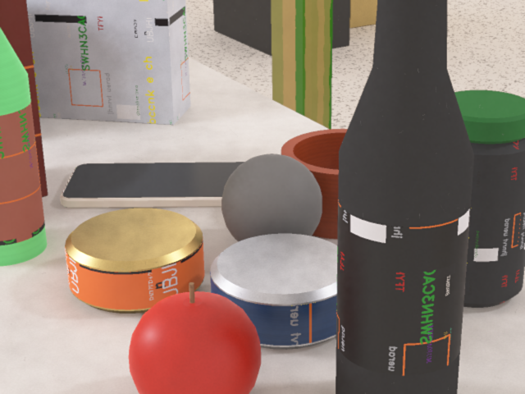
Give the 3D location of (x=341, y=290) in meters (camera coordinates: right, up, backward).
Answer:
(0.037, -0.043, -0.462)

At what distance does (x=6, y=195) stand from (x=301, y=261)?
0.655ft

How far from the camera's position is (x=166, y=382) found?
0.463 m

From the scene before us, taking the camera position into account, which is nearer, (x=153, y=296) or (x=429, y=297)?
(x=429, y=297)

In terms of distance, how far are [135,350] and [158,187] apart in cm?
28.8

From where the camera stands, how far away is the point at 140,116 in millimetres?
911

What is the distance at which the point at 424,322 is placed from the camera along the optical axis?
44.6 centimetres

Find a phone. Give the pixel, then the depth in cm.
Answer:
[147, 185], 75.6 cm

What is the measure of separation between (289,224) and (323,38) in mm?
1538

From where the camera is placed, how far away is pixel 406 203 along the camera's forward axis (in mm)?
422

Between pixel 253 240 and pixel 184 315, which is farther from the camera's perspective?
pixel 253 240

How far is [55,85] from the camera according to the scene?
91.8cm

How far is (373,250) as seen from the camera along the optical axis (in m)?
0.436

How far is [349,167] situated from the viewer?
432 mm

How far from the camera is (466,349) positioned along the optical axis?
1.804 feet

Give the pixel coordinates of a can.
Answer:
(281,287)

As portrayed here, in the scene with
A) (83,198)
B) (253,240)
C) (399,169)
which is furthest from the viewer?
(83,198)

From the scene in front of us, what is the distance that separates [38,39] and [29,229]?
303mm

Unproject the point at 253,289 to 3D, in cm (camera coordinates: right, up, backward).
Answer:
(-0.5, -5.1, -54.5)
